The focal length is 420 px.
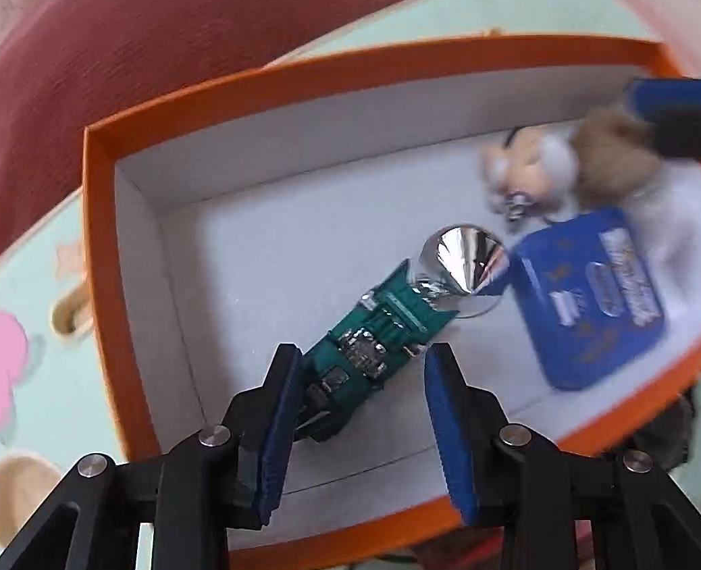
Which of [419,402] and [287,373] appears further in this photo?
[419,402]

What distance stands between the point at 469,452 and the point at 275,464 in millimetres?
39

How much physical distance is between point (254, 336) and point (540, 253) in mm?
105

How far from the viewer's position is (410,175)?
0.508 ft

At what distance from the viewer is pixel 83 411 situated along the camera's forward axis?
0.161 meters

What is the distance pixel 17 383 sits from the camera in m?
0.161

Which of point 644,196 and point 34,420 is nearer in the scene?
point 644,196

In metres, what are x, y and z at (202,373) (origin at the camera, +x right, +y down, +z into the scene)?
(-0.053, 0.032, 0.140)

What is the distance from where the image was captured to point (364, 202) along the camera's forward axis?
5.91 inches

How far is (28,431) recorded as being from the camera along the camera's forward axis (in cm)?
15.5

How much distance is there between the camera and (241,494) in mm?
66

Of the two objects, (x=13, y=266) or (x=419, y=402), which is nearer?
(x=419, y=402)

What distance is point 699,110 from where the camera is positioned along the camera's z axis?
4.01 inches

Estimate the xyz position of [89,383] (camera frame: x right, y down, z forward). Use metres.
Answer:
(-0.122, 0.049, 0.164)

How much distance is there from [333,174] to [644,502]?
0.466 ft

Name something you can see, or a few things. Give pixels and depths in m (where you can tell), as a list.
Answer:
- orange box (100,224)
- silver cone (462,261): 0.140 m
- green toy car (371,352): 0.135 m

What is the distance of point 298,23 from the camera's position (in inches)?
7.13

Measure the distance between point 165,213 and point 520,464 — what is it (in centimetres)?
14.5
